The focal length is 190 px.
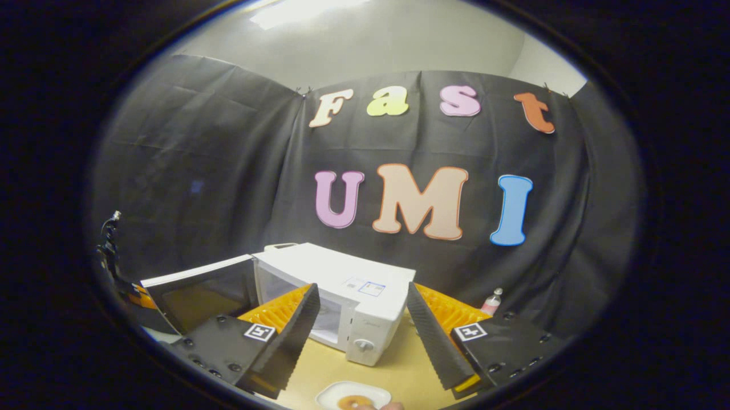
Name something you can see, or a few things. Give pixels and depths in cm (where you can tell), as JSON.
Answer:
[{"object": "bun", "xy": [353, 402]}, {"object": "small clear bottle", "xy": [493, 300]}, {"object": "white microwave oven", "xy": [353, 296], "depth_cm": 33.1}, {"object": "table", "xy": [398, 370]}, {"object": "open door", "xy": [194, 293]}, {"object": "plate", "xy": [331, 396]}]

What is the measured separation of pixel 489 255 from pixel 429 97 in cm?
86.4

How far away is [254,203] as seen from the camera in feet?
3.222

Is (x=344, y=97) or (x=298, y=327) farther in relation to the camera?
(x=344, y=97)

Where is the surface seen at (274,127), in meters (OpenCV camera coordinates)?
(-0.639, -0.645, 1.034)

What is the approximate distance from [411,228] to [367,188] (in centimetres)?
27.6

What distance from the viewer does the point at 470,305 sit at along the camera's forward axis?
1.950 feet

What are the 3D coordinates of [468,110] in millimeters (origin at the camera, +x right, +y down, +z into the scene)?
(470, -514, 628)

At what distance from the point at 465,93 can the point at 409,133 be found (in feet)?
1.367

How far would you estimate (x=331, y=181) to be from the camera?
0.891m

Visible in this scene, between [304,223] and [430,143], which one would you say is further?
[304,223]

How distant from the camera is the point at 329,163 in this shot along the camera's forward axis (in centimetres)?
90.8

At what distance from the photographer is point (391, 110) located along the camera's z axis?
2.581 ft

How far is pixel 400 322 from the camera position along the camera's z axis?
0.529 meters

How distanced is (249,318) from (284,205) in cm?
105.2

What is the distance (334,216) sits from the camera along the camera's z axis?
0.877 m

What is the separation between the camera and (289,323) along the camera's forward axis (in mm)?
78

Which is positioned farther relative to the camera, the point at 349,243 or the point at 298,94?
the point at 298,94
